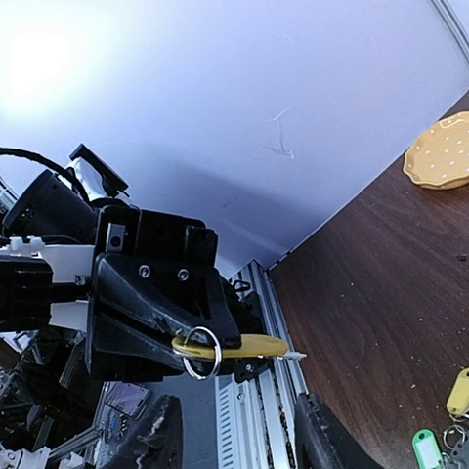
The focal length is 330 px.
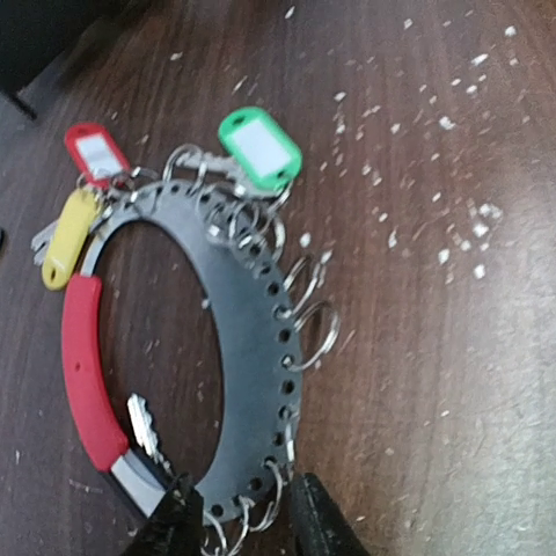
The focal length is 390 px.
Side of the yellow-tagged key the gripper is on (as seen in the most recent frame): right
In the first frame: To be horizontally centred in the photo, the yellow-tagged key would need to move left.
